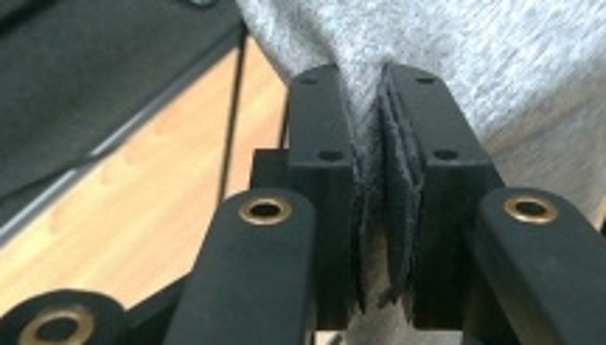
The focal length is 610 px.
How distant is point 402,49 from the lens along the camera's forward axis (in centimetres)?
12.7

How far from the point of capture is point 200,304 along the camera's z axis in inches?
2.45

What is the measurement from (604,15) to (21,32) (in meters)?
1.74

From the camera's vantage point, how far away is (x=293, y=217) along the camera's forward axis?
0.249 feet

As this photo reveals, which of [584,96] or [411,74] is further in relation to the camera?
[584,96]

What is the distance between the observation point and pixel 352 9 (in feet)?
0.42

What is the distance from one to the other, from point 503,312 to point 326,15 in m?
0.08

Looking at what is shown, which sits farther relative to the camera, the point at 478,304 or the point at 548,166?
the point at 548,166

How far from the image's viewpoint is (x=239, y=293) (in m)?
0.06

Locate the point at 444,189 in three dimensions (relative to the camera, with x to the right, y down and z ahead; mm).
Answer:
(20, 2, 84)

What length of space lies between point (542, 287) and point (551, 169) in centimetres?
10.9

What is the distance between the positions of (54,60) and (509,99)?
1.59 metres

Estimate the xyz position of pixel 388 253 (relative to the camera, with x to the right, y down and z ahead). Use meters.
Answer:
(0.014, 0.013, 0.099)

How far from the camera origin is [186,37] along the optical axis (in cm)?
152.5

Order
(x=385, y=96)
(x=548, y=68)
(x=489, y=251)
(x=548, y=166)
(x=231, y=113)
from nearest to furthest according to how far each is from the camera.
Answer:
(x=489, y=251) < (x=385, y=96) < (x=548, y=68) < (x=548, y=166) < (x=231, y=113)

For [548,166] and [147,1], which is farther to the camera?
[147,1]

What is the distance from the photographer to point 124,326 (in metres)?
0.06

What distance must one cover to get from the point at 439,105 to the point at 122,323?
0.198 ft

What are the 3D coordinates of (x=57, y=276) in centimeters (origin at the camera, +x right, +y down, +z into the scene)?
(-13.8, 5.8, 35.3)

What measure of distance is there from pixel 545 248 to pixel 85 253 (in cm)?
33.1

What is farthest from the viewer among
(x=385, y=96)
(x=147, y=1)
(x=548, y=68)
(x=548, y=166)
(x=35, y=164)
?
(x=147, y=1)

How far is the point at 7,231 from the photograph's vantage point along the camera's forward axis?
4.023 feet

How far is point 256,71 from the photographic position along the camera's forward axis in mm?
434
